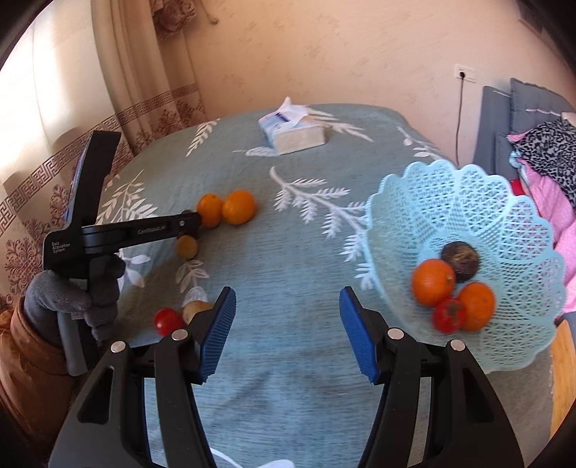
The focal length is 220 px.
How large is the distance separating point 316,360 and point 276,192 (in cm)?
21.4

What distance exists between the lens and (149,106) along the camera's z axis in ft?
2.116

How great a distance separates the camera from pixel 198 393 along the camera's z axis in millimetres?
129

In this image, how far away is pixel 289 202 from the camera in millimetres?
275

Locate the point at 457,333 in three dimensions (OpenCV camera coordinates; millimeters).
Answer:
(134, 76, 120)

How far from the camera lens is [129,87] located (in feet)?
1.562

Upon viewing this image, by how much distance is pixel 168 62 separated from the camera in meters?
0.741

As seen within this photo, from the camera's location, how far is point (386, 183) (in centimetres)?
18.7

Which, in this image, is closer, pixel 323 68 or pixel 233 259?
pixel 233 259

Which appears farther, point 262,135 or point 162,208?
point 262,135

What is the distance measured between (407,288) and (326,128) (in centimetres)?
37.9

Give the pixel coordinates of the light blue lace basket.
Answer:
(450,187)

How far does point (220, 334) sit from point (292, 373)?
3.24 inches

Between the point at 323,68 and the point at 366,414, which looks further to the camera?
the point at 323,68

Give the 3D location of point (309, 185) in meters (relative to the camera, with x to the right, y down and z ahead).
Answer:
(0.032, -0.069, 0.293)

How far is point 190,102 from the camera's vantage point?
93.3 cm

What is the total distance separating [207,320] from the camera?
84 mm

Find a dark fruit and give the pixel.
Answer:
(461, 259)

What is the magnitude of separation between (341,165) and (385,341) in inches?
11.67

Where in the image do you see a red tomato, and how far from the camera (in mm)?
(448, 315), 114 mm

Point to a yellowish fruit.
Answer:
(196,310)
